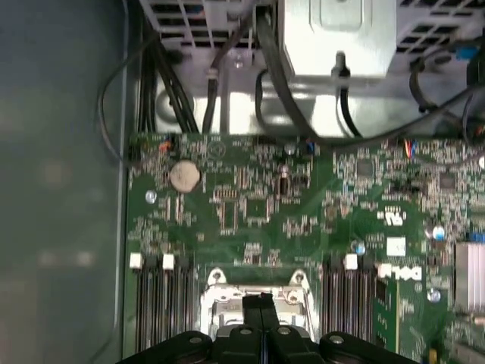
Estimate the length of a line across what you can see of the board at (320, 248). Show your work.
Actual span ≈ 22.5 cm
Edge pixels: (126, 244), (454, 251)
Span in the image = √((454 - 126)² + (251 - 244)²) = 328 px
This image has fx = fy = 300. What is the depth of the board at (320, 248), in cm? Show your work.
Distance = focal length × actual span / span in the image = 300 × 22.5 / 328 = 20.6 cm
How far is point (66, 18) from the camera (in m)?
0.134
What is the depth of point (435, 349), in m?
0.197
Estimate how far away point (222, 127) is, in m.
0.222
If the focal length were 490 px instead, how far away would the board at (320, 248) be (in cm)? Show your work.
Distance = focal length × actual span / span in the image = 490 × 22.5 / 328 = 33.6 cm
